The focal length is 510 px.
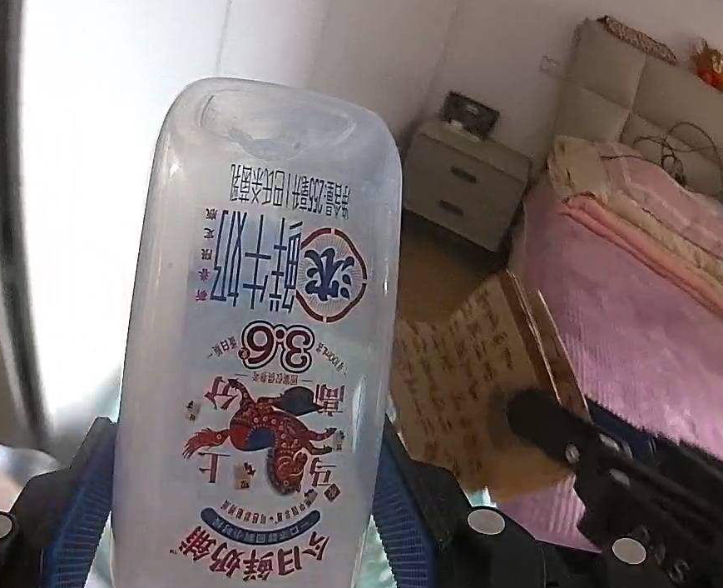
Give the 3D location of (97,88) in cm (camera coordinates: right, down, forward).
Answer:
(-25.5, -21.1, 43.5)

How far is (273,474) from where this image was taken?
90 millimetres

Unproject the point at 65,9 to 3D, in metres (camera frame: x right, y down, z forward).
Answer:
(-0.241, -0.253, 0.339)

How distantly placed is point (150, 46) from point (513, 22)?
1876 millimetres

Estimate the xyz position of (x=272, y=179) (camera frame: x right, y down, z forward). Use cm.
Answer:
(-1.6, -2.2, 9.4)

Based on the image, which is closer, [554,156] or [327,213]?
[327,213]

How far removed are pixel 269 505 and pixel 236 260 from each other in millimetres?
46

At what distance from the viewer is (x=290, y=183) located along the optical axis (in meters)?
0.10

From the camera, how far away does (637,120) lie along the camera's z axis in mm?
1721

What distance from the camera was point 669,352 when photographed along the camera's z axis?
996mm

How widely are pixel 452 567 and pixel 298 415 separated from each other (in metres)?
0.04

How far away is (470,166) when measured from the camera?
193.1 cm

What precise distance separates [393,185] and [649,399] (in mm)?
938

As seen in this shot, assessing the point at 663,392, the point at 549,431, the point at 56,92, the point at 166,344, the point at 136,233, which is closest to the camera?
the point at 166,344

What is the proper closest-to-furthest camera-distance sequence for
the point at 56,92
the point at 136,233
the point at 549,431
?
the point at 549,431 < the point at 56,92 < the point at 136,233

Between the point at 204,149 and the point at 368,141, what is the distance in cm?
3.4

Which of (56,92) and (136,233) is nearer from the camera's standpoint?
(56,92)

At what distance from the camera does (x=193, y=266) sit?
0.09 m

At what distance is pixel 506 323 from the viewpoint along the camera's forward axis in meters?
0.19

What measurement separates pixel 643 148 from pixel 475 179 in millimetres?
715

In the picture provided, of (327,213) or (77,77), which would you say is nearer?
(327,213)

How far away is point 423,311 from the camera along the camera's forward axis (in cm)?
172.9

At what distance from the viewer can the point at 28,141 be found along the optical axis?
372 millimetres
